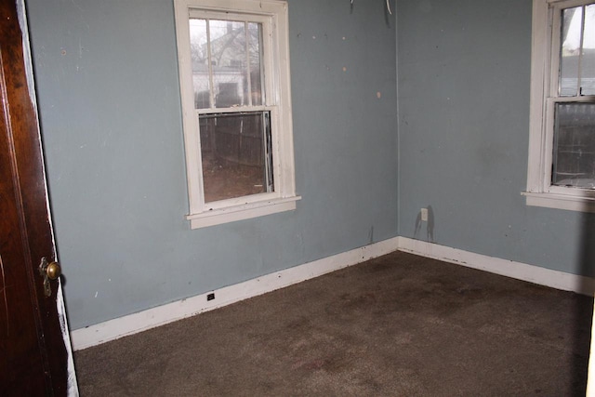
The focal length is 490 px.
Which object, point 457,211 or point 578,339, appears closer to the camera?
point 578,339

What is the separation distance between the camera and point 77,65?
2834 millimetres

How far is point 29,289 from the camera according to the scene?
4.73 feet

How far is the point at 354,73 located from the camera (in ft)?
13.7

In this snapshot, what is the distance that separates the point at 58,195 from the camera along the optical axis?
112 inches

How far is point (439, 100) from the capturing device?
4250 millimetres

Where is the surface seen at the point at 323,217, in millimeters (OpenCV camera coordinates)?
(214, 156, 4133)

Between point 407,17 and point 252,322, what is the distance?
2.93 meters

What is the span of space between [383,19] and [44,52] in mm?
2791

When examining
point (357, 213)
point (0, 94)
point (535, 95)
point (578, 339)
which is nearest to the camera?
point (0, 94)

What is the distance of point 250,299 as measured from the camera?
3689mm

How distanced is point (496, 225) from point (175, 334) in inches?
104

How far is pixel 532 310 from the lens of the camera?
3.32 meters

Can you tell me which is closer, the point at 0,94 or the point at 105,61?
the point at 0,94

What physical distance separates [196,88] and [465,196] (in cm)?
239

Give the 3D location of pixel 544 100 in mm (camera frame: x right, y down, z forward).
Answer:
(1798, -711, 3592)

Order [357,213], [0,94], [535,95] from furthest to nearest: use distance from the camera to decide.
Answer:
[357,213], [535,95], [0,94]

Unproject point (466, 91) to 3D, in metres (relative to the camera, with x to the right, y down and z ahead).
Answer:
(1.39, -0.88, 4.05)

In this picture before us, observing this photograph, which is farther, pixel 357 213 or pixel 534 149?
pixel 357 213

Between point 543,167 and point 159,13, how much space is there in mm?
2924

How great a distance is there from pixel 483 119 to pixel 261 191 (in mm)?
1880

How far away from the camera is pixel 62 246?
2.90 m

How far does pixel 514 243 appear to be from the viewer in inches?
154
